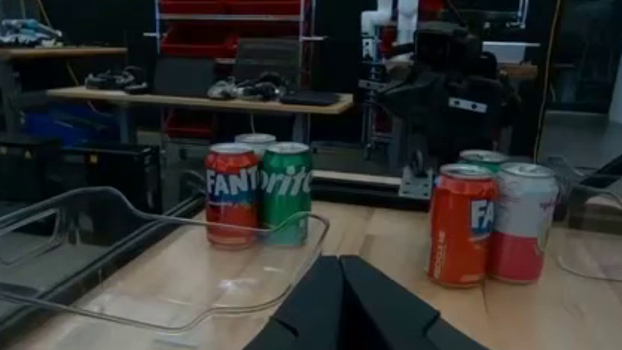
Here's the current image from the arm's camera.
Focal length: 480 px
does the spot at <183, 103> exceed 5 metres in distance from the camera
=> No.
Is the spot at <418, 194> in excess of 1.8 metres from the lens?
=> No.
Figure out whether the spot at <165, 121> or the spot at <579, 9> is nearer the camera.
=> The spot at <165, 121>.
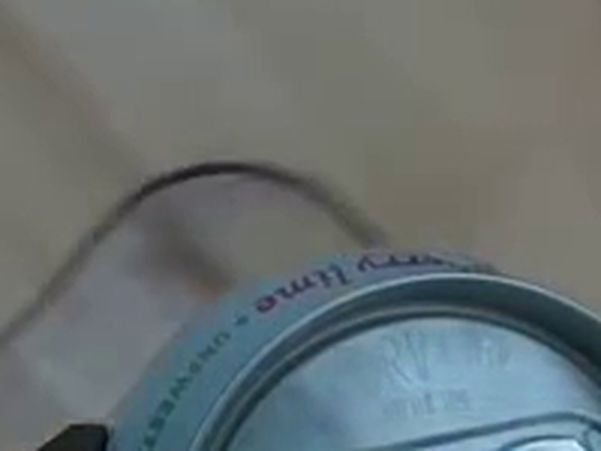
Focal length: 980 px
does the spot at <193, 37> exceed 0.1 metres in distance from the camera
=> Yes.
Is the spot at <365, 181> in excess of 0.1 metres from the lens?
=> Yes.
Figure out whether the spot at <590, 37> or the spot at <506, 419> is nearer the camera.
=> The spot at <506, 419>.
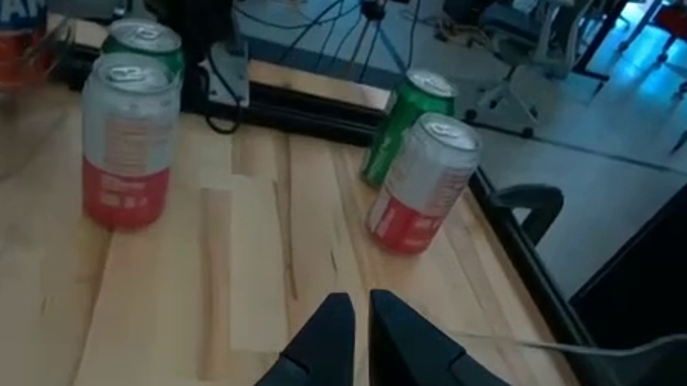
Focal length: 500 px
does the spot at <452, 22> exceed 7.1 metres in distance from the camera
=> No.
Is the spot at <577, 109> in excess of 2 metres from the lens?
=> Yes.
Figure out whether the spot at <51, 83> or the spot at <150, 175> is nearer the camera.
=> The spot at <150, 175>.
